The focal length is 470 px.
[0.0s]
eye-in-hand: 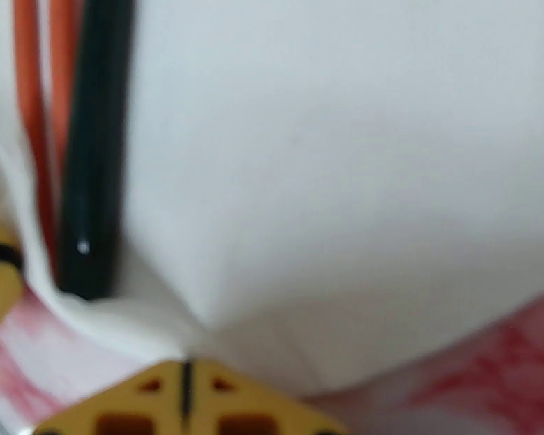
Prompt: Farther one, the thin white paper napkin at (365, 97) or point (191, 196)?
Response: Point (191, 196).

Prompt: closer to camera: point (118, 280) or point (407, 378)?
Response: Point (407, 378).

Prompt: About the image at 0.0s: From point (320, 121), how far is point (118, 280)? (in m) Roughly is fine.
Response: 0.06 m.

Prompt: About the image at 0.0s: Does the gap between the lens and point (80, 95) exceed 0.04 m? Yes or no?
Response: Yes.

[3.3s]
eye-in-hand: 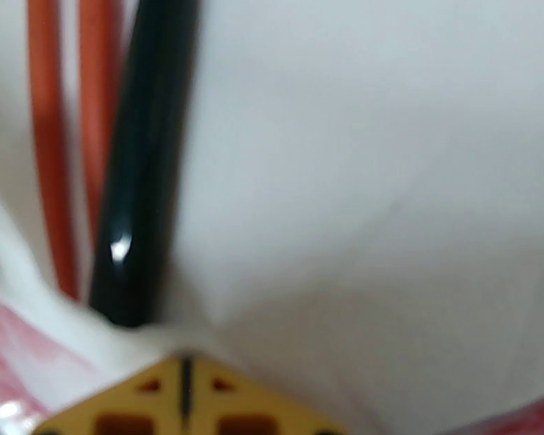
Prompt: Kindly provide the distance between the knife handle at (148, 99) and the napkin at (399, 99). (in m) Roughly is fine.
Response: 0.04 m.

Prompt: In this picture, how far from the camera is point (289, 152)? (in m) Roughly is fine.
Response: 0.07 m.

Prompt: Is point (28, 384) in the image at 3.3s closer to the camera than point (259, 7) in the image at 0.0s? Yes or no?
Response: No.

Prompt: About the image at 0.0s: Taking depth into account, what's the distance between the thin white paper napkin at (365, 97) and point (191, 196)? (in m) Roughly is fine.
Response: 0.04 m.

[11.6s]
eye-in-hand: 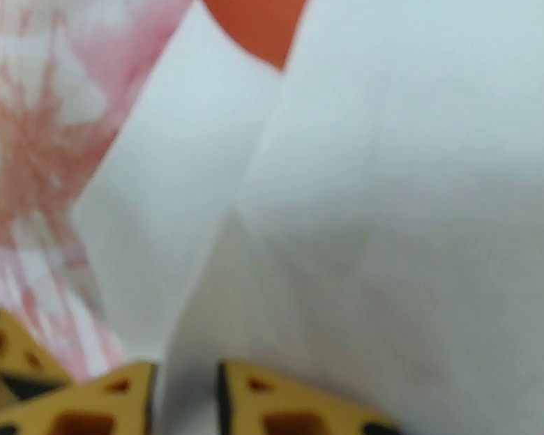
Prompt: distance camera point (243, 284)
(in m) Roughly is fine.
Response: 0.09 m.

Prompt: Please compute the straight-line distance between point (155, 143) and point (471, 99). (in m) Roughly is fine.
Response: 0.09 m.

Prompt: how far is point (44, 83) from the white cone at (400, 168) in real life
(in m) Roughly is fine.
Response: 0.18 m.

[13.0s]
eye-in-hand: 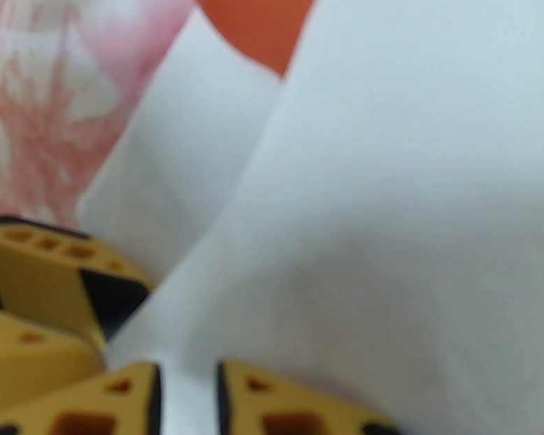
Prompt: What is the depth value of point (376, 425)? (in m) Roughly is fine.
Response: 0.07 m.

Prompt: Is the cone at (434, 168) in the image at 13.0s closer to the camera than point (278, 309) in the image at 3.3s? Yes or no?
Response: Yes.

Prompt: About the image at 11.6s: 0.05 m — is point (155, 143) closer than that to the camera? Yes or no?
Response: No.

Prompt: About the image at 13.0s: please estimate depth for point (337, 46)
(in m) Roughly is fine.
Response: 0.07 m.

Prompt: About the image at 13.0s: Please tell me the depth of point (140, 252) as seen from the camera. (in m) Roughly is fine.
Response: 0.14 m.

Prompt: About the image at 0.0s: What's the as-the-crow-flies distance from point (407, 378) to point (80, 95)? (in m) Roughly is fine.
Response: 0.08 m.

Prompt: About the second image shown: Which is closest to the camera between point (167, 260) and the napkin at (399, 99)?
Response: The napkin at (399, 99).

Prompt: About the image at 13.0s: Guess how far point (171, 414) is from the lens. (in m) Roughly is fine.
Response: 0.13 m.

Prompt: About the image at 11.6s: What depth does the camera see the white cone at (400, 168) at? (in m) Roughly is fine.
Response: 0.07 m.

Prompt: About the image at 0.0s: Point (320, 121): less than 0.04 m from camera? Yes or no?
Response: No.

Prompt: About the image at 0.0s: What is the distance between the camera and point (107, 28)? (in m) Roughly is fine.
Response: 0.08 m.

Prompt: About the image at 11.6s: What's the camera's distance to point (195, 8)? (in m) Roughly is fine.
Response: 0.11 m.

